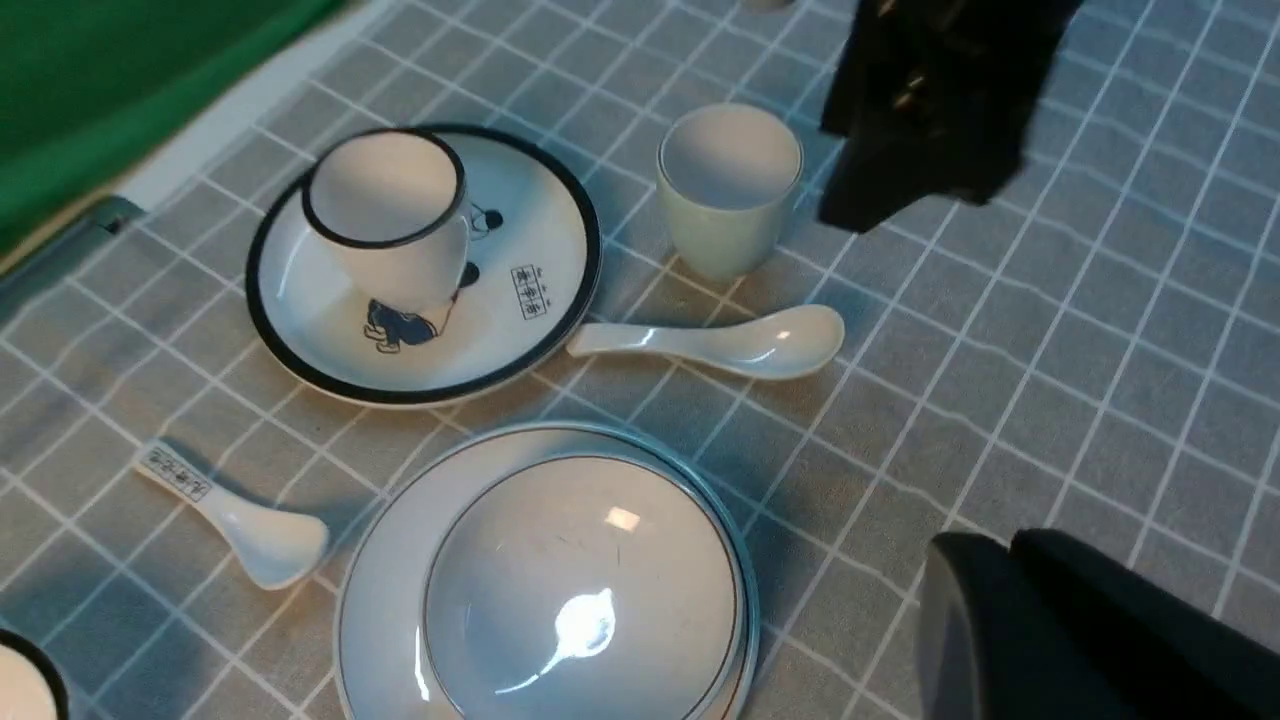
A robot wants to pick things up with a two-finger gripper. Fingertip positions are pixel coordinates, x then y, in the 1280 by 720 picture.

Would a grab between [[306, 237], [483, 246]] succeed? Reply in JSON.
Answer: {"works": true}

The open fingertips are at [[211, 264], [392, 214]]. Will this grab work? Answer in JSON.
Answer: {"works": false, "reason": "slips"}

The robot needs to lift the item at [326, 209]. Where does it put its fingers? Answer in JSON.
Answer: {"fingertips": [[314, 261], [485, 206]]}

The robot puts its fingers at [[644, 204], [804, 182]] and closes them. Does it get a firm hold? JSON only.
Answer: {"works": true}

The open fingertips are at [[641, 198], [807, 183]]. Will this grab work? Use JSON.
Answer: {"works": true}

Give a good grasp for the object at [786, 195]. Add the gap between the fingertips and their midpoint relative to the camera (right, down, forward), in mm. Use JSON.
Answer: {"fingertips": [[641, 187], [812, 201]], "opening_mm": 90, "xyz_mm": [44, -93, 474]}

